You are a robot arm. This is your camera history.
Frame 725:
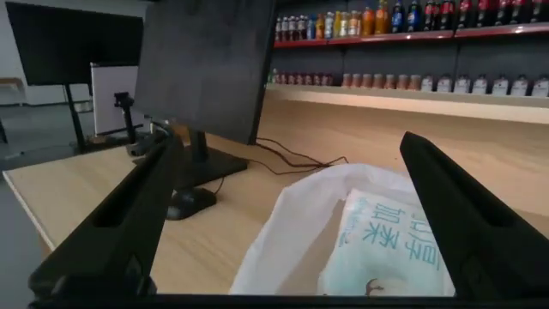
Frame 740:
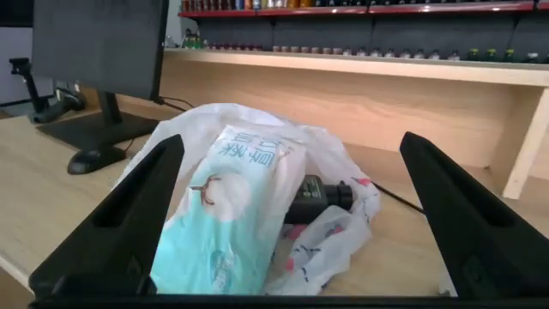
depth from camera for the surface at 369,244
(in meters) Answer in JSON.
{"value_m": 0.316}
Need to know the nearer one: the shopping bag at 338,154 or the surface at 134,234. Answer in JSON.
{"value": "surface at 134,234"}
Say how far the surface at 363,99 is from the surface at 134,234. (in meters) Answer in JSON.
{"value_m": 0.533}
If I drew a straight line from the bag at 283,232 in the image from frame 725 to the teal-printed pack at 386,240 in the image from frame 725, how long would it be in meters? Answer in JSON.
{"value_m": 0.081}
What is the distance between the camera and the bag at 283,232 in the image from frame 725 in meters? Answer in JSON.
{"value_m": 0.236}
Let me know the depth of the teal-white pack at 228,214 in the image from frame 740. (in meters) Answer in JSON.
{"value_m": 0.198}
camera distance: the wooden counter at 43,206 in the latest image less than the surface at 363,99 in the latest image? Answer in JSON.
{"value": true}
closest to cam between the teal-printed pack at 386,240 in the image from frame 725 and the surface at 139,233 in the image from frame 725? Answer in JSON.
{"value": "surface at 139,233 in the image from frame 725"}
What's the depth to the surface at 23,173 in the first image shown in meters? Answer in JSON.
{"value_m": 0.653}
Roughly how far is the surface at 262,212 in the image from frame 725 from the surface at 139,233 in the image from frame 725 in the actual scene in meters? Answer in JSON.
{"value_m": 0.401}
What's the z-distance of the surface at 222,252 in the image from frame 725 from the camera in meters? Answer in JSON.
{"value_m": 0.371}
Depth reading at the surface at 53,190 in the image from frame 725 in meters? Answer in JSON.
{"value_m": 0.553}
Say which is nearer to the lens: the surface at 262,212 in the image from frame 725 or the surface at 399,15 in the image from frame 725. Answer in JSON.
{"value": "surface at 262,212 in the image from frame 725"}
